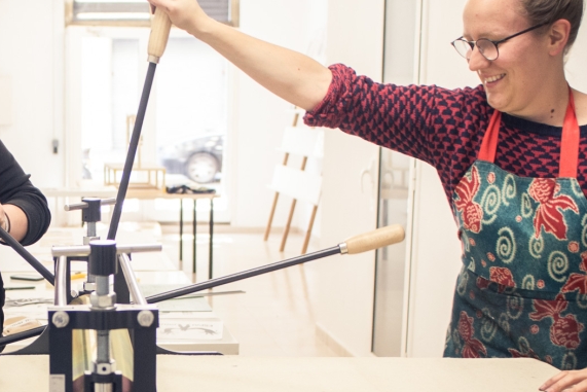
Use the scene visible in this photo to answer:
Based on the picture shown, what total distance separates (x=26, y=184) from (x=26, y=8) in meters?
7.35

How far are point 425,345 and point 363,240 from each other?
8.40ft

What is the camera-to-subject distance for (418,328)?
3750mm

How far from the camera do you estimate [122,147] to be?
9.08 m

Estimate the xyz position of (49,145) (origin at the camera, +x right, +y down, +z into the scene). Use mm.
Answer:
(-2464, -512, 8751)

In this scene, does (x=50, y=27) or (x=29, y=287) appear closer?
(x=29, y=287)

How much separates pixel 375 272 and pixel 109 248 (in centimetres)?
336

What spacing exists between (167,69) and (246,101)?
0.89 m

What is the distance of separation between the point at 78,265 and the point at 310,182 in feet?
14.3

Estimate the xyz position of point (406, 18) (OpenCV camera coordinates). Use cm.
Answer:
(49, -78, 393)

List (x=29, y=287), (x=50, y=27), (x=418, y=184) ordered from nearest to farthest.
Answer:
(x=29, y=287) → (x=418, y=184) → (x=50, y=27)

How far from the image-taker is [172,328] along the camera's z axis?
92.0 inches

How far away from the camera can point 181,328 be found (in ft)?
7.67

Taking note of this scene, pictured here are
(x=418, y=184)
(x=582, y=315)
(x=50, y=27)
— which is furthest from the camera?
(x=50, y=27)

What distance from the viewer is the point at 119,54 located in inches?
350

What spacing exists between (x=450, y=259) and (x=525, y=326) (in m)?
1.97

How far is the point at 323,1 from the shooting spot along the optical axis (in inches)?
332

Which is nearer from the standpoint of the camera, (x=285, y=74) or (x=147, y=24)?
(x=285, y=74)

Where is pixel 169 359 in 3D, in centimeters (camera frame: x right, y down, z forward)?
(-20, 26, 140)

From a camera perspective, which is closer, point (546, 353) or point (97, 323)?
point (97, 323)

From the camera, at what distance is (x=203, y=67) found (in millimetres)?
9141

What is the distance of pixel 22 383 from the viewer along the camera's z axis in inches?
48.4

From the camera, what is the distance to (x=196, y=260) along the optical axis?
725 cm
